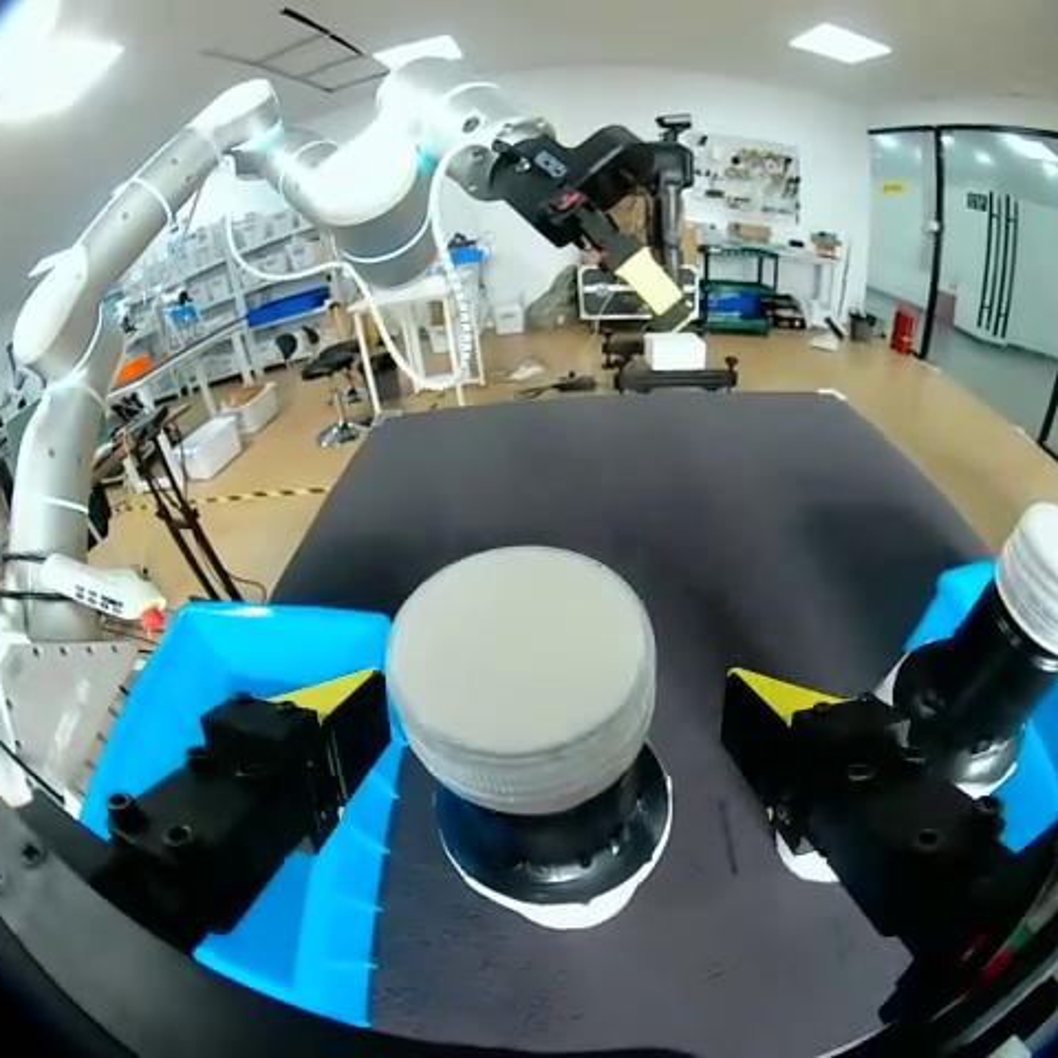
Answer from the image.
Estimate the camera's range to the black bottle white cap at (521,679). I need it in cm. 7.1 cm
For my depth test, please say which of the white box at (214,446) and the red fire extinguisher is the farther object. the red fire extinguisher
